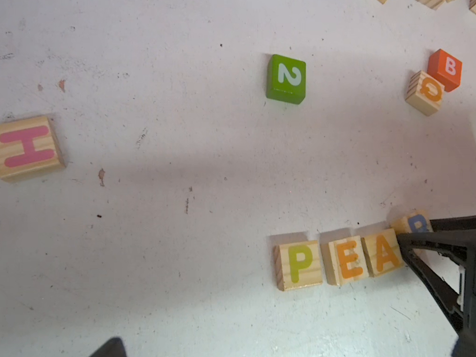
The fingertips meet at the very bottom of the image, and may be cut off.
I need to move sideways to line up with the block at 23,142, and the move is 0.147 meters to the left.
The green painted cube is located 0.197 meters from the end effector's fingertips.
On the wrist cam picture, the block at 23,142 is away from where the fingers aim, vertically, by 0.024 meters up.
Moving straight along its axis, the tool tip reaches the level of the block at 23,142 after 0.108 meters.
